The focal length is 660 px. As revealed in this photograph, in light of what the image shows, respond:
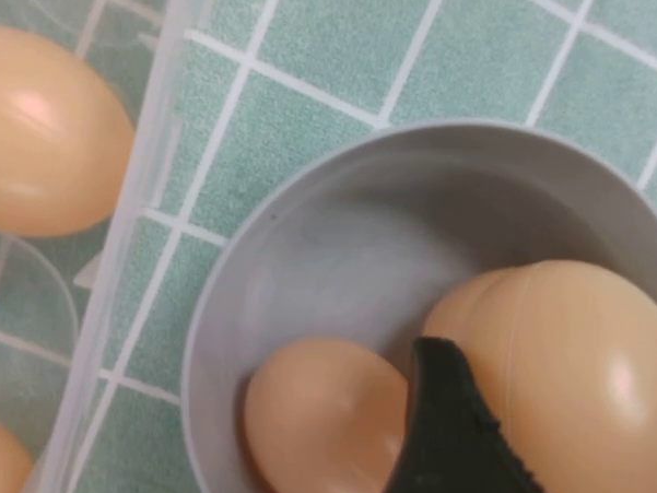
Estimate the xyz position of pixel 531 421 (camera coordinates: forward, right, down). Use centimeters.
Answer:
(11.6, 3.5, 3.0)

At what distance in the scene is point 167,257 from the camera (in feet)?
0.604

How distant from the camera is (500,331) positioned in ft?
0.415

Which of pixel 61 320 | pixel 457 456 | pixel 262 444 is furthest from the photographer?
pixel 61 320

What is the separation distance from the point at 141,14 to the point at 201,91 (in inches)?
0.94

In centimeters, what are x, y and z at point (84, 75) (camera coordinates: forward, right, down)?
(14.9, -5.4, -3.8)

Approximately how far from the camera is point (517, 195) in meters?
0.174

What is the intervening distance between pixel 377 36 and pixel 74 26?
7.9 centimetres

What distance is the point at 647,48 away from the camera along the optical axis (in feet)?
0.608

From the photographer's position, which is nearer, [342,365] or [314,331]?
[342,365]

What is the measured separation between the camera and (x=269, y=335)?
0.187 m

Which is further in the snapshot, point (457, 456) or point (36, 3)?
point (36, 3)

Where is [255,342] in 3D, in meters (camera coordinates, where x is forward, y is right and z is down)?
(0.186, -0.020, 0.027)

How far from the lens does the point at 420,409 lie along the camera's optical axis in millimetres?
87

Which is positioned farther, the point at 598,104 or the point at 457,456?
the point at 598,104

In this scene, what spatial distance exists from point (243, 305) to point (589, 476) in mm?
98

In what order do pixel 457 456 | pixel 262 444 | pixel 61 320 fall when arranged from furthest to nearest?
pixel 61 320 > pixel 262 444 > pixel 457 456

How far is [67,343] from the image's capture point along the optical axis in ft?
0.600

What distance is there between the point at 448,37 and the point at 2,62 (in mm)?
111

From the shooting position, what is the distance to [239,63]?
17.9 cm

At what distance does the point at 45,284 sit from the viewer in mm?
180
